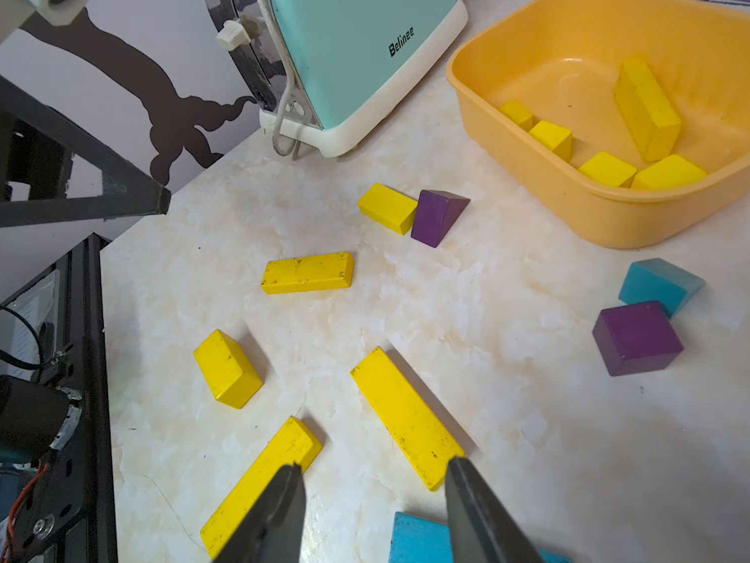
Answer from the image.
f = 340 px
Pick whichever of the yellow cube at x=675, y=172 and the small block at x=294, y=445 is closer to the fingertips.
Answer:
Should be the small block.
How far must the end effector move forward until its tips are level with the small cube at x=638, y=343 (cm)?
Answer:
About 9.1 cm.
L/R offset to the small cube at x=638, y=343 from the tips (cm)?
Answer:
That's 14.4 cm to the right.
